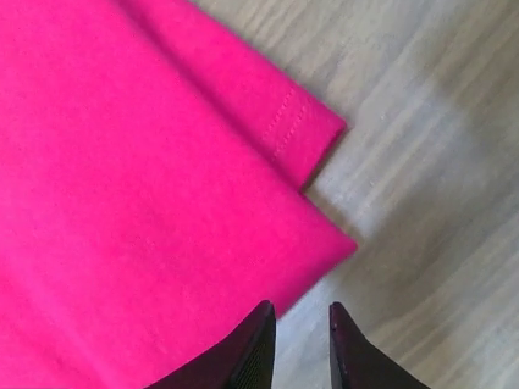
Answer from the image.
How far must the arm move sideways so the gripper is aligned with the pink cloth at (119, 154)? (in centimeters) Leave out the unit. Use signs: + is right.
-6.7
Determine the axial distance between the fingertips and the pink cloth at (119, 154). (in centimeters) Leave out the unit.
5.8
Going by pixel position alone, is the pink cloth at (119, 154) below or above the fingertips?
above
